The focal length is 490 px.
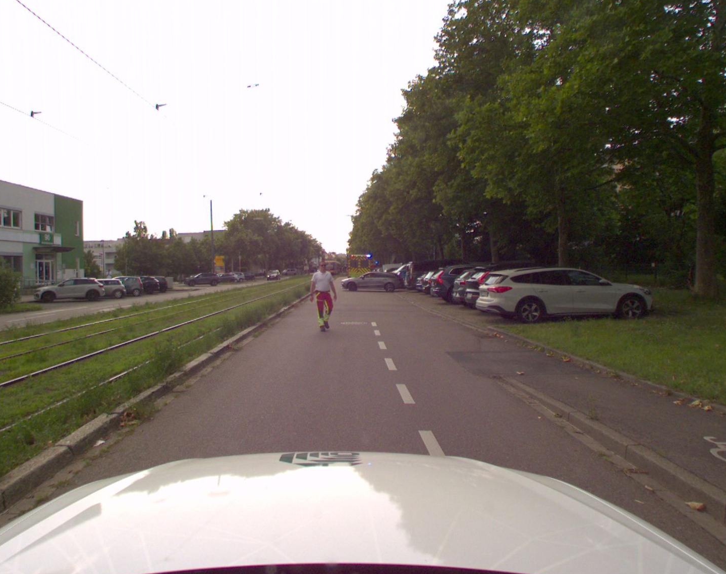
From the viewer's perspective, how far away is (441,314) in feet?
55.5

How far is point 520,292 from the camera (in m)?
13.6

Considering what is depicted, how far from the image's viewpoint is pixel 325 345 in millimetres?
9950

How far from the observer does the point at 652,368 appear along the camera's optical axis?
6.87 m

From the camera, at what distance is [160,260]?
57369 mm

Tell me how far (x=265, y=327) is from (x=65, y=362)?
16.6 ft

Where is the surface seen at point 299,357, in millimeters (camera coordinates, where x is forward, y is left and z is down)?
(8524, 1148, 1205)

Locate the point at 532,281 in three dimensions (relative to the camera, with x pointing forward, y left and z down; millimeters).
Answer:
(13768, -4466, -150)

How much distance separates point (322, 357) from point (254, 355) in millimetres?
1243

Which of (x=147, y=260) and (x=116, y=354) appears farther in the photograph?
(x=147, y=260)

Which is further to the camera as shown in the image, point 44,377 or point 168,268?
point 168,268

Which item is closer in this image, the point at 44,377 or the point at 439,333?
the point at 44,377

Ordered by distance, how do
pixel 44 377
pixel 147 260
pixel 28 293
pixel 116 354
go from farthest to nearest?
1. pixel 147 260
2. pixel 28 293
3. pixel 116 354
4. pixel 44 377

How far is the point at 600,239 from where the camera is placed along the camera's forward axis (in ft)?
136

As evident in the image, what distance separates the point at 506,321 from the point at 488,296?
2.78 ft

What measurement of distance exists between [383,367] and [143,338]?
20.6 feet

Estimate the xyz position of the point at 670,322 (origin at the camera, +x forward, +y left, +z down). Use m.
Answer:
(11.36, -6.53, 0.73)

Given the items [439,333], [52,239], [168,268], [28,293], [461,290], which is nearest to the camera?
[439,333]

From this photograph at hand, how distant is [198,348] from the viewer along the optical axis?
8601mm

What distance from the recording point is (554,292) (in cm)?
1368

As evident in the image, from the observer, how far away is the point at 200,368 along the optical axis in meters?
7.36

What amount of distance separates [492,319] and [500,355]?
241 inches

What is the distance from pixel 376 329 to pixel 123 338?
6062mm
